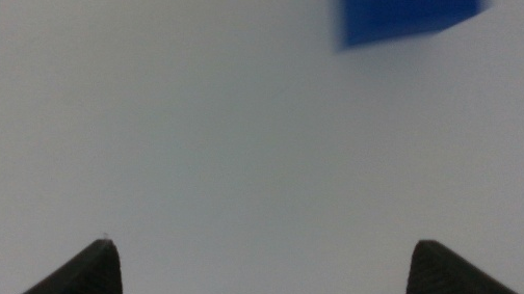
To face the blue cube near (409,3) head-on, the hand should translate six centimetres to the right and six centimetres up.
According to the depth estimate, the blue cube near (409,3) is nineteen centimetres from the camera.
